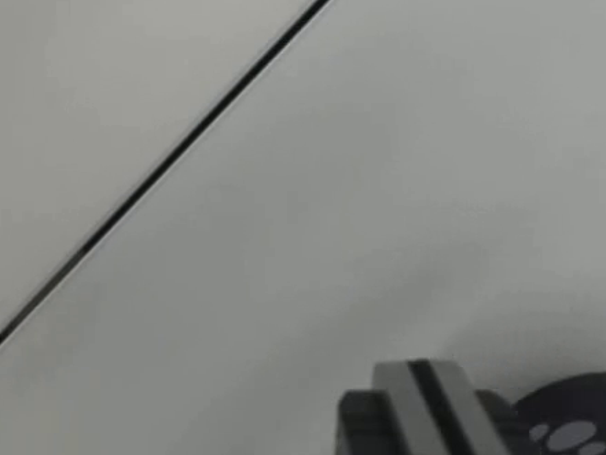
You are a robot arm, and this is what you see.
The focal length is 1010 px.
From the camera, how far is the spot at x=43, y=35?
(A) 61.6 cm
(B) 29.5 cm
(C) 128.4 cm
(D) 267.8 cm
B
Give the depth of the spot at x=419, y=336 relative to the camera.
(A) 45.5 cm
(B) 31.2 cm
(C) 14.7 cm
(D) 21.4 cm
B
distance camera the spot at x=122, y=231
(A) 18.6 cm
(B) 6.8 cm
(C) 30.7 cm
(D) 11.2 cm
C
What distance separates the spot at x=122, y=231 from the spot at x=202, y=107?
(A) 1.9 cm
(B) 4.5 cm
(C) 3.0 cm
B
